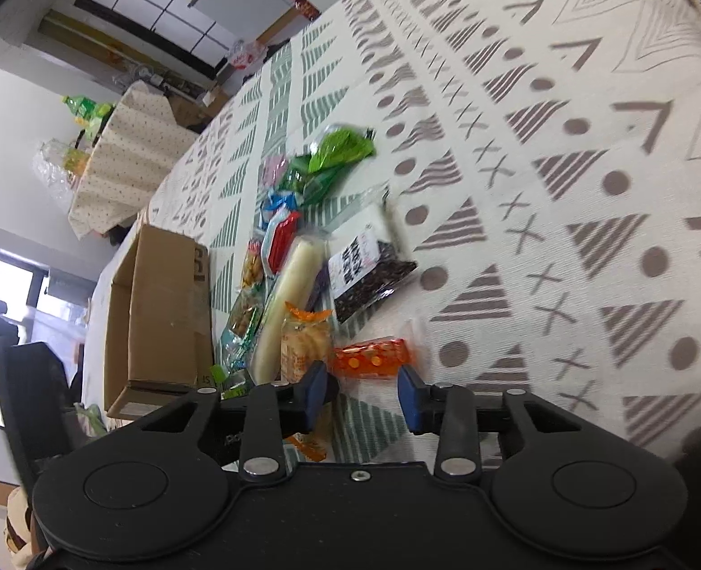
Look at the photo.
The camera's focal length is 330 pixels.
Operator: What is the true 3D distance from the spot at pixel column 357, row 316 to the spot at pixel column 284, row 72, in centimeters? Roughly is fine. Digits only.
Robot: 45
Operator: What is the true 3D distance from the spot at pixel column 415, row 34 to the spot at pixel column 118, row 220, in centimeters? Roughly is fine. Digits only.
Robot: 106
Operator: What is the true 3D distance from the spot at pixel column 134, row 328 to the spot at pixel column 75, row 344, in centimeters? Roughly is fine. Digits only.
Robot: 287
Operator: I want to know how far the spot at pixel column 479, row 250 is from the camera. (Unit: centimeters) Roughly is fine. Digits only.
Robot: 17
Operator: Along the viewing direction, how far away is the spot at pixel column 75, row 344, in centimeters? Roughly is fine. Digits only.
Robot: 211
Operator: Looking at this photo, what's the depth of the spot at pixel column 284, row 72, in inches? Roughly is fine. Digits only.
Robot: 18
